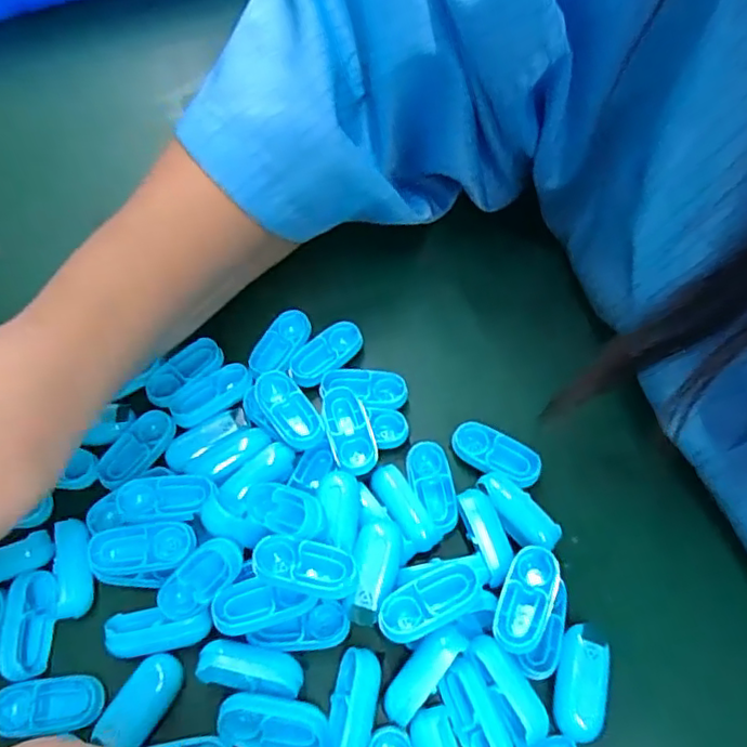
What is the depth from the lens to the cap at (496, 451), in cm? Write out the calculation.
Edge pixels: (452, 433), (539, 476)
True size across the line of sight: about 3.7 cm
Size in pixels = sqrt((539 - 452)^2 + (476 - 433)^2) = 97 px
Focal length: about 640 px
Depth = focal length * true size / size in pixels = 640 * 3.7 / 97 = 24.4 cm
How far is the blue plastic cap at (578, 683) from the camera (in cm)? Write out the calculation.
Edge pixels: (588, 625), (576, 743)
True size across the line of sight: about 3.8 cm
Size in pixels = sqrt((588 - 576)^2 + (743 - 625)^2) = 119 px
Depth = focal length * true size / size in pixels = 640 * 3.8 / 119 = 20.4 cm
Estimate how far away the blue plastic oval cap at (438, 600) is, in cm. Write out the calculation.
Edge pixels: (381, 632), (483, 567)
True size across the line of sight: about 3.9 cm
Size in pixels = sqrt((483 - 381)^2 + (632 - 567)^2) = 121 px
Depth = focal length * true size / size in pixels = 640 * 3.9 / 121 = 20.6 cm
